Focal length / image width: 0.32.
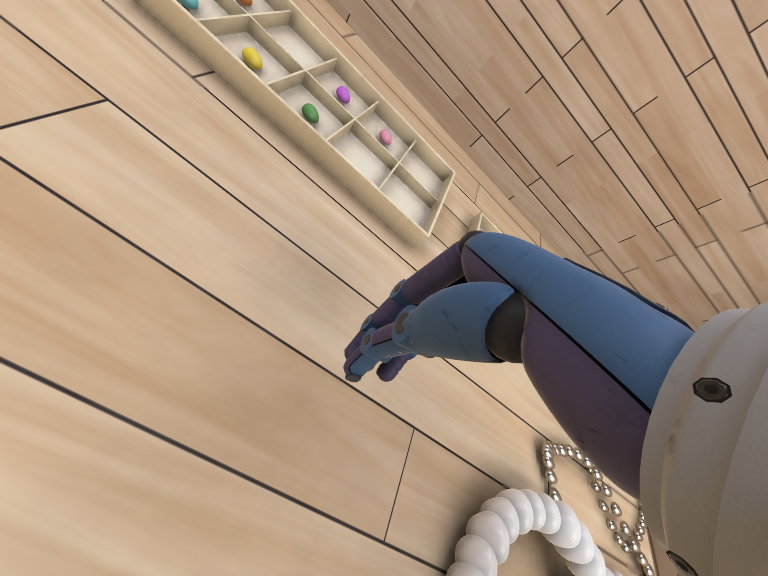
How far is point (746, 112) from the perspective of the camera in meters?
0.657

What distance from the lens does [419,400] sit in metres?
0.289

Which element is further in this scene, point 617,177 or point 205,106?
point 617,177

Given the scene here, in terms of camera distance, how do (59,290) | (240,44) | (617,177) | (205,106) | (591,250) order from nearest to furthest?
(59,290)
(205,106)
(240,44)
(617,177)
(591,250)

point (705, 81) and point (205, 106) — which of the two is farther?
point (705, 81)

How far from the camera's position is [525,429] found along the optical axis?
0.369 meters

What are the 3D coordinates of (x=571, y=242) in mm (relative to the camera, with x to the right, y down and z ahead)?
(714, -173, 1030)

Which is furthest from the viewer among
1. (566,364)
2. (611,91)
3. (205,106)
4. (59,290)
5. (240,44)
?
(611,91)

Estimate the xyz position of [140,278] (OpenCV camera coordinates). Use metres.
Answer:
(-0.174, -0.007, 0.193)

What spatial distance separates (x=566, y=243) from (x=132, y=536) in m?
1.262

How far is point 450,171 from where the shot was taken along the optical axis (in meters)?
0.482

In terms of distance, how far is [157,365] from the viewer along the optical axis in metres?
0.180

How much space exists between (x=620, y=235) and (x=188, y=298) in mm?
1248

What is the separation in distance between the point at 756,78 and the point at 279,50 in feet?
3.395

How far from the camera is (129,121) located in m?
0.230

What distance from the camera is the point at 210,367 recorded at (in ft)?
0.643

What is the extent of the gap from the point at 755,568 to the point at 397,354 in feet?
0.395

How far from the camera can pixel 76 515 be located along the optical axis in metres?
0.139

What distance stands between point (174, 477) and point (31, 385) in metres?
0.091

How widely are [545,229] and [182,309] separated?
3.781ft

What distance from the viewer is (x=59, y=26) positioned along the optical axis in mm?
228

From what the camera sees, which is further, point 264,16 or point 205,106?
point 264,16

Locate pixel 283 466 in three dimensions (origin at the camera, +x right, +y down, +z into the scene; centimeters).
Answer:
(-7.4, 13.1, 19.8)
